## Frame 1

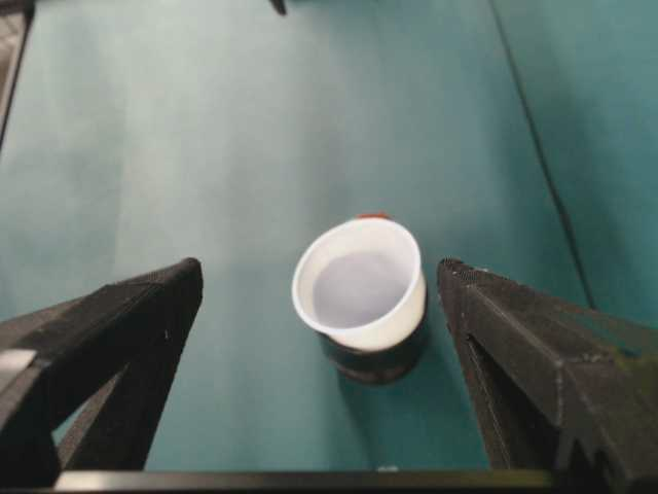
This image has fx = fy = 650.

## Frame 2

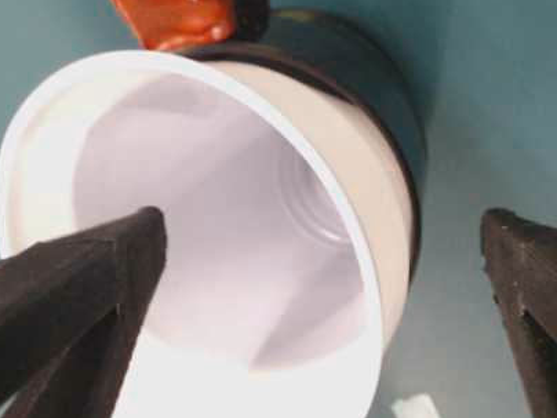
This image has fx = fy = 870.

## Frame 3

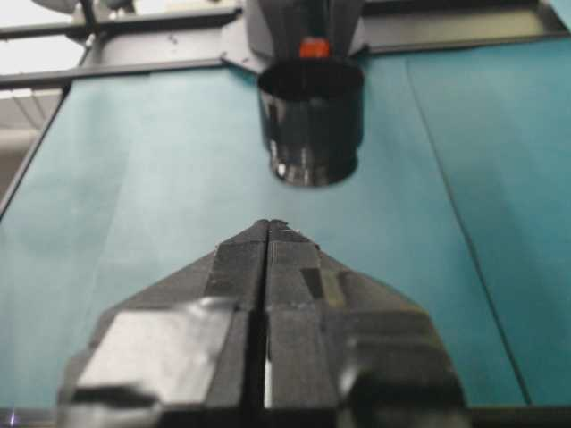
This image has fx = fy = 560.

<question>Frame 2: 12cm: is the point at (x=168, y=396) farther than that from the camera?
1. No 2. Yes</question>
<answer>2.</answer>
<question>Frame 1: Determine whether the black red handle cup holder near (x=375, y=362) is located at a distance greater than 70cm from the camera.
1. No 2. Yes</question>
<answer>1.</answer>
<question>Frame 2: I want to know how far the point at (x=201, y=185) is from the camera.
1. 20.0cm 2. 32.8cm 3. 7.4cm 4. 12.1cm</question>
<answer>1.</answer>
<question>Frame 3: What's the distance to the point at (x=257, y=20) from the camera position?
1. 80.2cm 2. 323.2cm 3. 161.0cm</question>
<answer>1.</answer>
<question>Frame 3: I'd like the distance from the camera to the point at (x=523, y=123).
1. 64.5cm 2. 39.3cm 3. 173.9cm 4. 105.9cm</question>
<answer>1.</answer>
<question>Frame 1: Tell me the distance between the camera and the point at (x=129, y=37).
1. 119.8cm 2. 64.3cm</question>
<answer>2.</answer>
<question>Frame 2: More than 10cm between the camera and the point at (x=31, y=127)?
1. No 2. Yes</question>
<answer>2.</answer>
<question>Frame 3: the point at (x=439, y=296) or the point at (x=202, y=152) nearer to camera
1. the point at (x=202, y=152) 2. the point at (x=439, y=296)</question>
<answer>2.</answer>
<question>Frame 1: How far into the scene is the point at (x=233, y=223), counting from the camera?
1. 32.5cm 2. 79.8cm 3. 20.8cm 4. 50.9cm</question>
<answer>4.</answer>
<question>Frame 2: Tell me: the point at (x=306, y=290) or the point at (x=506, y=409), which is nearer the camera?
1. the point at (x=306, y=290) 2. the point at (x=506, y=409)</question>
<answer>1.</answer>
